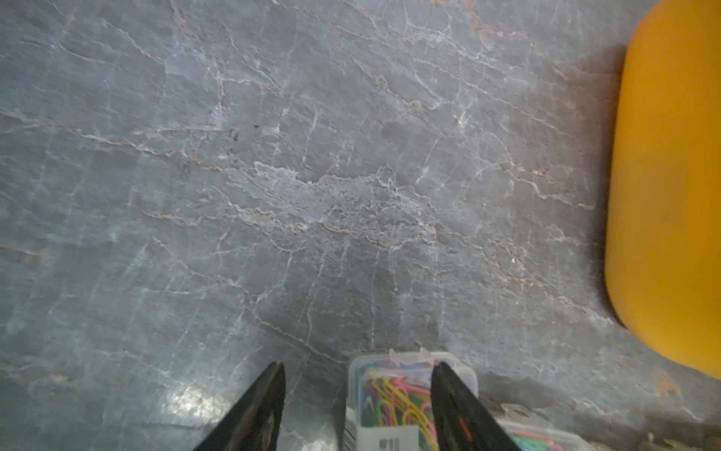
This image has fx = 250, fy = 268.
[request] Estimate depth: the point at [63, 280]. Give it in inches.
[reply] Around 3.9 in.
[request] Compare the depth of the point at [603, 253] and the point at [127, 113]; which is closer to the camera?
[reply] I'd say the point at [127, 113].
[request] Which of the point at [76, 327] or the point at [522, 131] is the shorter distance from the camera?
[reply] The closer one is the point at [76, 327].
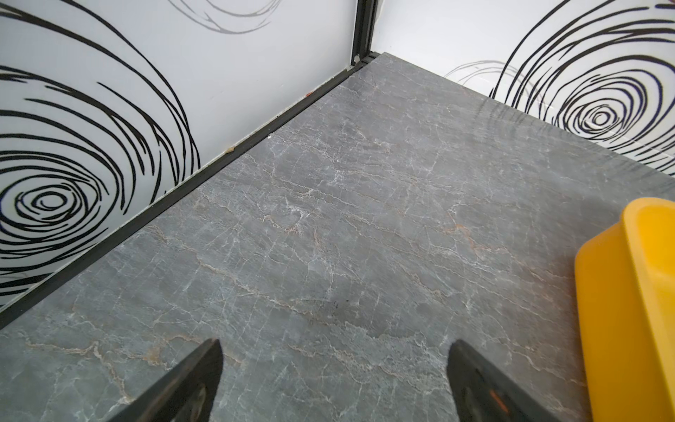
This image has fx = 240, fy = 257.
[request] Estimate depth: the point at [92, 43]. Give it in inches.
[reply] Around 7.9 in.
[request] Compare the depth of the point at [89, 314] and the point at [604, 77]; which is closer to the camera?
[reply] I'd say the point at [89, 314].
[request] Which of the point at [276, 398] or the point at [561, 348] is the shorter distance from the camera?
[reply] The closer one is the point at [276, 398].
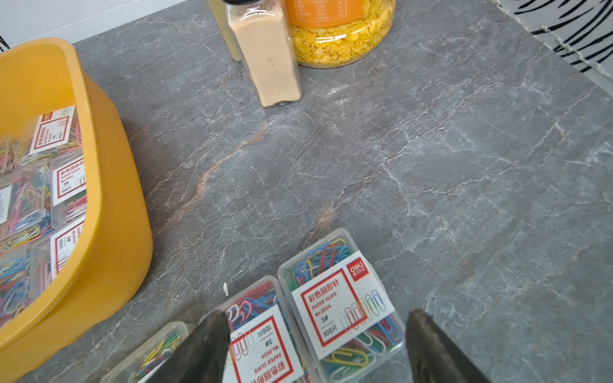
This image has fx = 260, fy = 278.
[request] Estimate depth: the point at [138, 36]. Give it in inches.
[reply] Around 13.3 in.
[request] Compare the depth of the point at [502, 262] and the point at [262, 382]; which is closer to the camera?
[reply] I'd say the point at [262, 382].
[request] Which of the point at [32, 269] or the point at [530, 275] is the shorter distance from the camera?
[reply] The closer one is the point at [530, 275].
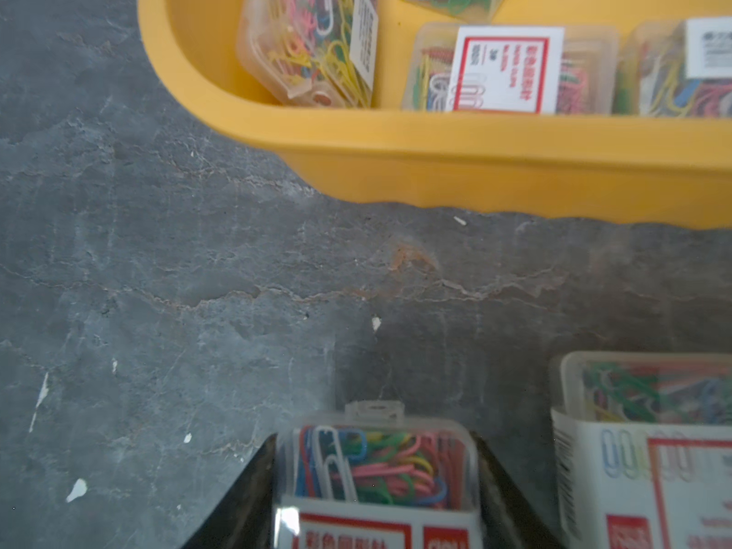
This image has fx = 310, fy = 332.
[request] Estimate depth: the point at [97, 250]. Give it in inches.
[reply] Around 6.3 in.
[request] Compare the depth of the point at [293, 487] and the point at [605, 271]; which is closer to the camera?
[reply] I'd say the point at [293, 487].
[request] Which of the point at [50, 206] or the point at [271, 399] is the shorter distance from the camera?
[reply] The closer one is the point at [271, 399].
